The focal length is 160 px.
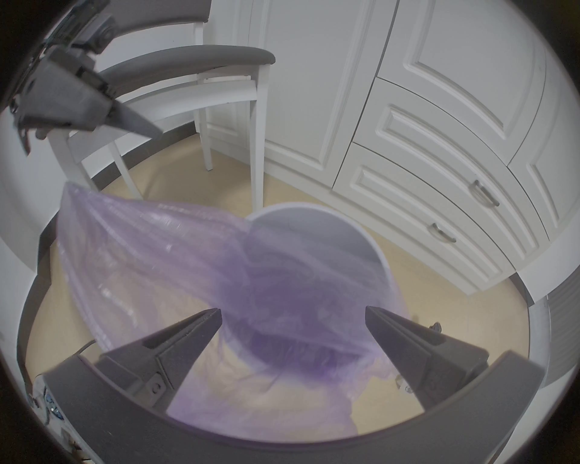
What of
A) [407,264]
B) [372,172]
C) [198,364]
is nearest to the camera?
[198,364]

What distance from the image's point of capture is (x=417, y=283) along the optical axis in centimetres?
44.4

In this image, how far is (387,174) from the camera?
38.4 centimetres

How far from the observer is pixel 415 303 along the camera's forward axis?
1.317ft

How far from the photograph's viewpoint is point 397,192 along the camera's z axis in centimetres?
40.1

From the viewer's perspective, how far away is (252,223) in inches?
8.11

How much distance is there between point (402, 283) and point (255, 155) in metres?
0.586

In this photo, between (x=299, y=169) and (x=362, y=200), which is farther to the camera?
(x=299, y=169)

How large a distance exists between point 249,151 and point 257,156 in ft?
1.122

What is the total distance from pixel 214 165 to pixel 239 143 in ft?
0.518

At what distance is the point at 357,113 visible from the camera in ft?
1.050

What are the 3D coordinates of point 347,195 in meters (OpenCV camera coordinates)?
(0.197, -0.127, 0.507)

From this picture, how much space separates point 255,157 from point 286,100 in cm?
24.0

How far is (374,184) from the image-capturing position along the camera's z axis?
427mm

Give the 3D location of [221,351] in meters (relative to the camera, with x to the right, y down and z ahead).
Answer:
(-0.151, 0.265, 0.279)

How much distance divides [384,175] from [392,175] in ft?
0.074

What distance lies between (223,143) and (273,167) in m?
0.305

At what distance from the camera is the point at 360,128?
0.344m

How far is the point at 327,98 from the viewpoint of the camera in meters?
0.331

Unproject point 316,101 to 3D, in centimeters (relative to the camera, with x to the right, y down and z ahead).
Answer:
(7.5, -36.2, 35.0)

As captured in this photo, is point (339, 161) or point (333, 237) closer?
point (333, 237)

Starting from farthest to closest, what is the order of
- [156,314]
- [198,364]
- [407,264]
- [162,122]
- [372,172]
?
[162,122]
[407,264]
[372,172]
[156,314]
[198,364]

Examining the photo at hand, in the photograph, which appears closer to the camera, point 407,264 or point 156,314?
point 156,314
